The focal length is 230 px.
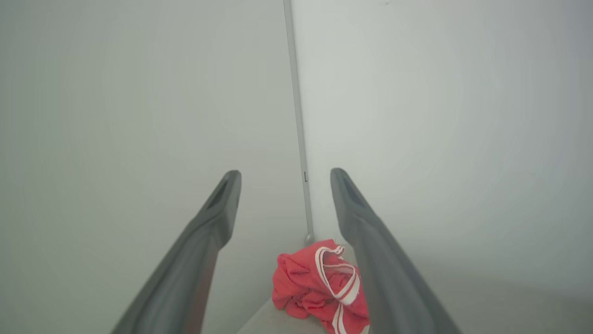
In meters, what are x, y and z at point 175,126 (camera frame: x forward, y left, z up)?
(0.427, 0.230, 0.061)

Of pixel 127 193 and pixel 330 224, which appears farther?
pixel 330 224

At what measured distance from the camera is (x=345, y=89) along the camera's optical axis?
0.635 meters

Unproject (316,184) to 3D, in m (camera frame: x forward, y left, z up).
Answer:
(0.769, -0.067, -0.087)

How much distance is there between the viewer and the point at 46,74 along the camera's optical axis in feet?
0.944

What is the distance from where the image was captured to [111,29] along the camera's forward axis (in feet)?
1.107

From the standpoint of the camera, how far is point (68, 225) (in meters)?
0.316

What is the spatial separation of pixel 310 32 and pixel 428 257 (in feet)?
2.323

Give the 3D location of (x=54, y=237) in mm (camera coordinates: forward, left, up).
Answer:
(306, 350, -114)

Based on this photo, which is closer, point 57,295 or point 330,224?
point 57,295

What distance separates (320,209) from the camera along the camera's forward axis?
2.554 ft

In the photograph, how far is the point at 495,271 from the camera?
50.0 cm

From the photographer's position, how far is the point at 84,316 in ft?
1.094

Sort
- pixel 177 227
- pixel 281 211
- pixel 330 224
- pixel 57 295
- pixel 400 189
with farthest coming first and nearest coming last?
pixel 330 224 > pixel 281 211 > pixel 400 189 > pixel 177 227 > pixel 57 295

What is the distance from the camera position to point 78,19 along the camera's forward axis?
30.8 cm

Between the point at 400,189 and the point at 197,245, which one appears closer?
the point at 197,245

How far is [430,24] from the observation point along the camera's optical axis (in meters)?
0.487

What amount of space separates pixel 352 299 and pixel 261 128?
1.455 ft

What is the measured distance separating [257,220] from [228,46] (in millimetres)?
437

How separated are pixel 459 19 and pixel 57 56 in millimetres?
707

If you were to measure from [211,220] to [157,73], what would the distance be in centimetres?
42.2

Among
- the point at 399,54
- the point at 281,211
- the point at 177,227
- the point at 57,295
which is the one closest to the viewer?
the point at 57,295

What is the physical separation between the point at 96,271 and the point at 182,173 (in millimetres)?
204
